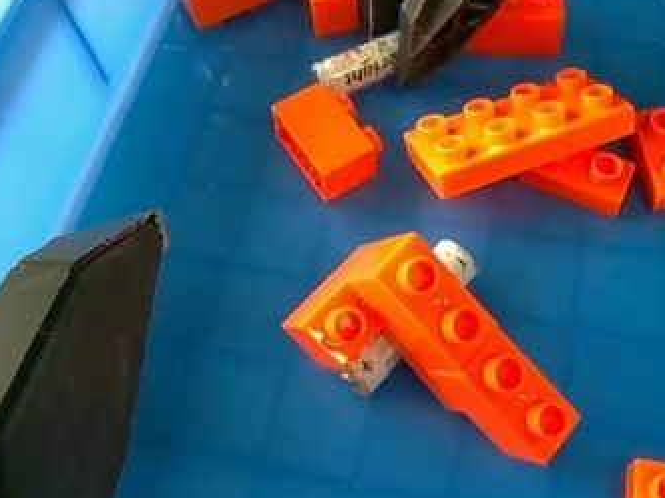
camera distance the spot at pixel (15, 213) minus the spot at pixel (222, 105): -37 millimeters
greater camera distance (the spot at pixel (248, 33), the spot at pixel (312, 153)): The spot at pixel (248, 33)
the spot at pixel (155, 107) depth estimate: 243 millimeters
